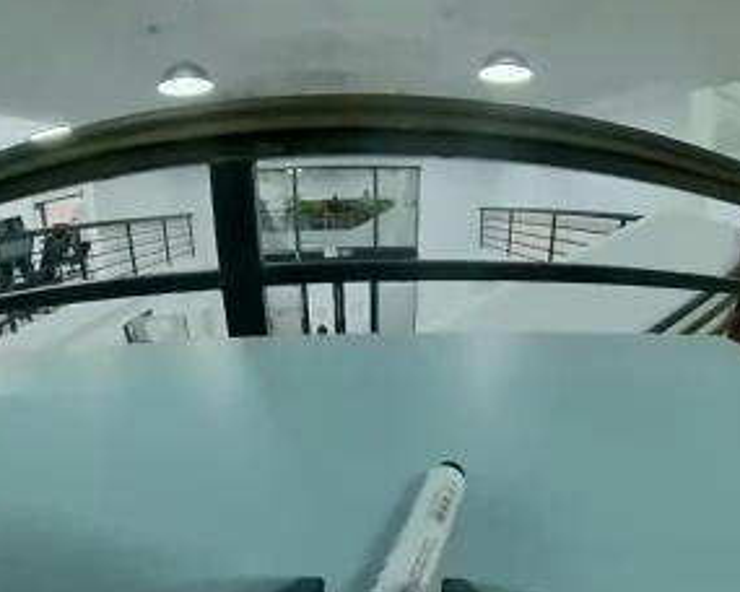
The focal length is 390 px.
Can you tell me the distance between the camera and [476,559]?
117 mm

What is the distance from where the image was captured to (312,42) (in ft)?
15.789

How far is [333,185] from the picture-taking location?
6976 mm

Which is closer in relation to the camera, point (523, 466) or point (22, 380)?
point (523, 466)

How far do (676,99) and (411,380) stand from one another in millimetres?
4463

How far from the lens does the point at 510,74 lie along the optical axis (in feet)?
11.887

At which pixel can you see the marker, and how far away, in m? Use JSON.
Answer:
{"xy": [416, 536], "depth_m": 0.119}

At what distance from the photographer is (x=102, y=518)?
138 mm

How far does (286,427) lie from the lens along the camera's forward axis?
0.217 meters

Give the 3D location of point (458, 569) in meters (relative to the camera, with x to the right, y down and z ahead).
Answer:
(0.031, 0.094, 0.113)

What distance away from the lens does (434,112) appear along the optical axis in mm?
528

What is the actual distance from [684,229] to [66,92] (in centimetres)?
565.2

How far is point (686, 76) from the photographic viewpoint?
2.868 metres

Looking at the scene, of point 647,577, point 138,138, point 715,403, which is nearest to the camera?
point 647,577

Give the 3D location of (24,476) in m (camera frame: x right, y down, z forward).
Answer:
(-0.195, 0.088, 0.163)

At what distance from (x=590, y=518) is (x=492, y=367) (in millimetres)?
172

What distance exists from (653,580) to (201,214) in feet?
24.797

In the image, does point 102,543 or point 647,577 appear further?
point 102,543
